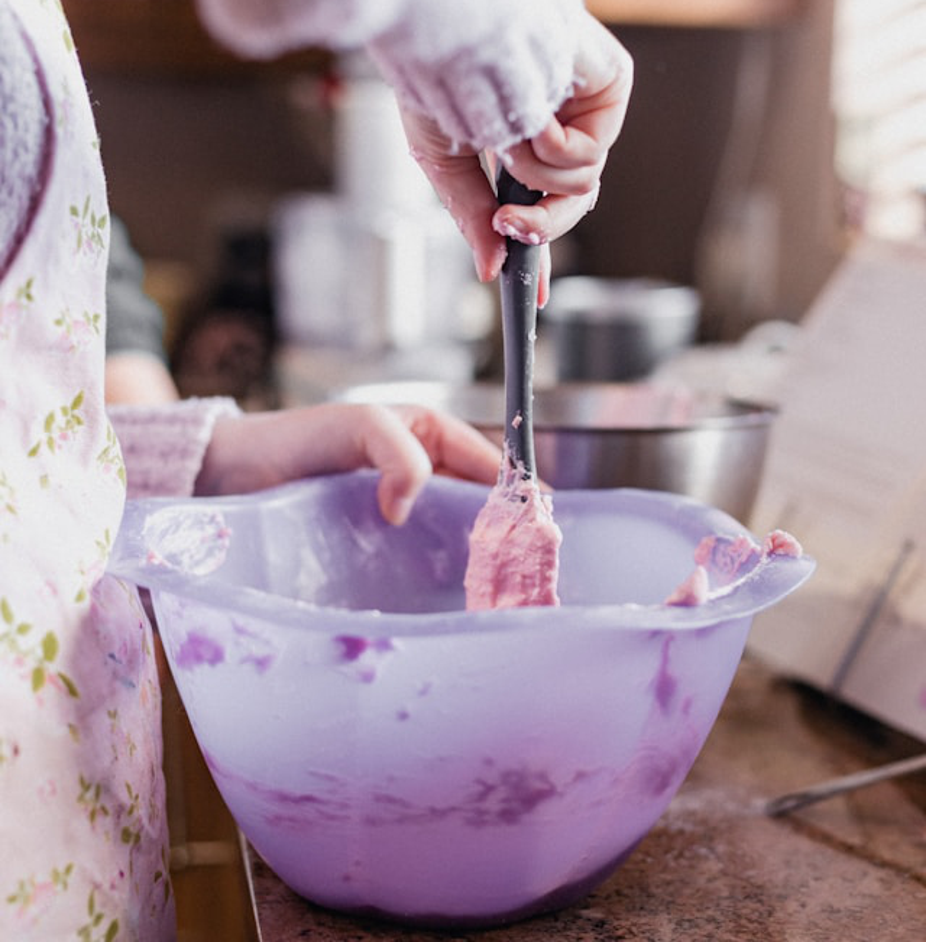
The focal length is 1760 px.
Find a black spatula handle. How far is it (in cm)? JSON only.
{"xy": [520, 330], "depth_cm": 74.5}
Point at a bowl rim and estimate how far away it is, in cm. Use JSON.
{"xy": [462, 621], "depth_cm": 65.5}
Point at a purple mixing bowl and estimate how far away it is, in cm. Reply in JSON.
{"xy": [442, 686], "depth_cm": 67.1}
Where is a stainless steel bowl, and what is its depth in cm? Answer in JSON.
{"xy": [619, 434], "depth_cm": 96.4}
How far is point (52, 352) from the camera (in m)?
0.71
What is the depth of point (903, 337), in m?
1.05
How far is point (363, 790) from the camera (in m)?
0.69
